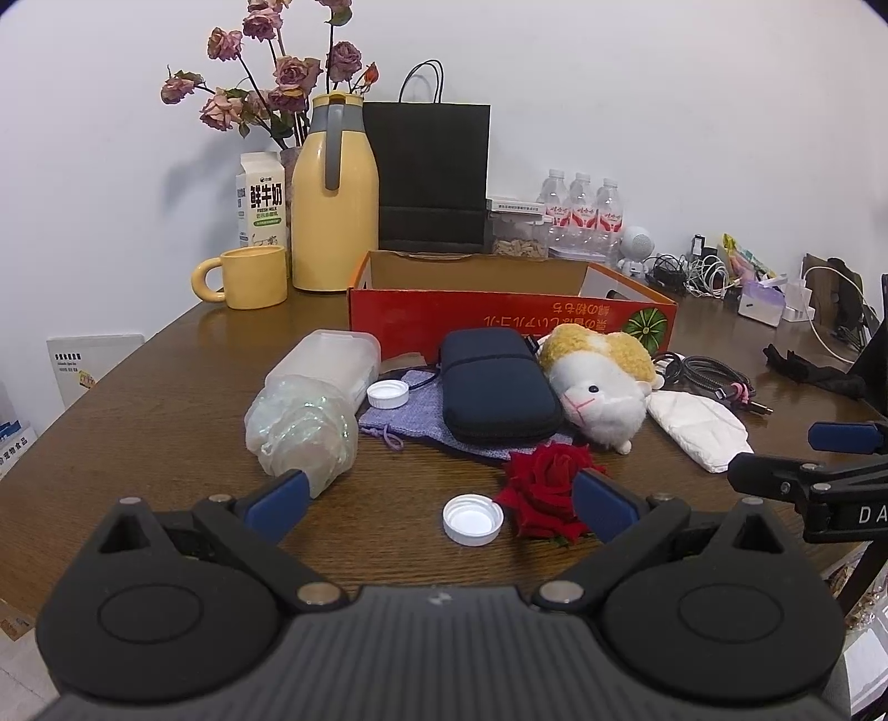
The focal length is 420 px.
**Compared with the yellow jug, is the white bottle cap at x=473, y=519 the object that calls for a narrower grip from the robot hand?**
Yes

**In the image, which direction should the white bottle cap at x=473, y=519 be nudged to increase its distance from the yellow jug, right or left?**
Right

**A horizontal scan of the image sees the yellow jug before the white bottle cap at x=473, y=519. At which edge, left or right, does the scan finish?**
Right

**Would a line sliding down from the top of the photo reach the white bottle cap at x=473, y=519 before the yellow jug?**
No

